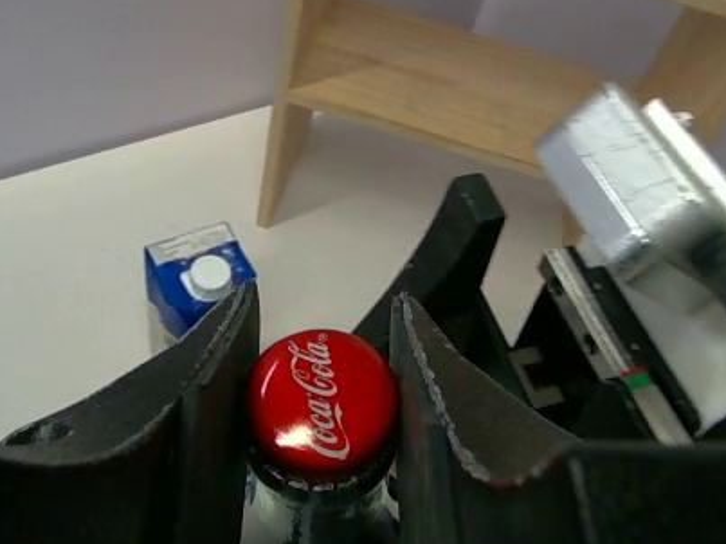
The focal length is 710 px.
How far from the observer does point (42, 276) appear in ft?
2.468

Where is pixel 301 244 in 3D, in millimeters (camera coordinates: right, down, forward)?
(-74, -35, 852)

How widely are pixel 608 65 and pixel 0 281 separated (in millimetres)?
824

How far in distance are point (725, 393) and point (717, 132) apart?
53.6cm

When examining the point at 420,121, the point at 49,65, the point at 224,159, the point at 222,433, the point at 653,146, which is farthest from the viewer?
the point at 224,159

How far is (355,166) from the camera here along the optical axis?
94.9cm

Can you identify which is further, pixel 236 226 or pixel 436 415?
pixel 236 226

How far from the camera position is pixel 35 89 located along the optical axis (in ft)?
2.491

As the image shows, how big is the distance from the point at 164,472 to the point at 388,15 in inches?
32.35

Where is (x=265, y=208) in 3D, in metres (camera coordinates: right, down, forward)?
(-0.115, -0.076, 0.829)

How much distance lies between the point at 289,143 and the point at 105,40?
0.763 feet

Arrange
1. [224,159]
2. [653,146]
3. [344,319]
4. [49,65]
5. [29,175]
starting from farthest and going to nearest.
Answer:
[224,159] > [29,175] > [49,65] > [653,146] > [344,319]

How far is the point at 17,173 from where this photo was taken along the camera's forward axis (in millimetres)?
834

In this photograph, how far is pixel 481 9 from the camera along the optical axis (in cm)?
111.6

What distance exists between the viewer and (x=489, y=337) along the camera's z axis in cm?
24.1

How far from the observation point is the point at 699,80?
0.648 m

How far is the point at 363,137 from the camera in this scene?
986mm

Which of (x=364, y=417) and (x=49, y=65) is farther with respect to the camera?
(x=49, y=65)

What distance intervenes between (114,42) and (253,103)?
23.9 centimetres

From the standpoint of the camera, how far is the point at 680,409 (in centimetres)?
17.9

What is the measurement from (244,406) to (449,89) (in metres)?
0.693

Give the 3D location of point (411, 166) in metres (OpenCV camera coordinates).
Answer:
(0.067, -0.146, 0.970)

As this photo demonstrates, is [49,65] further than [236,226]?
No
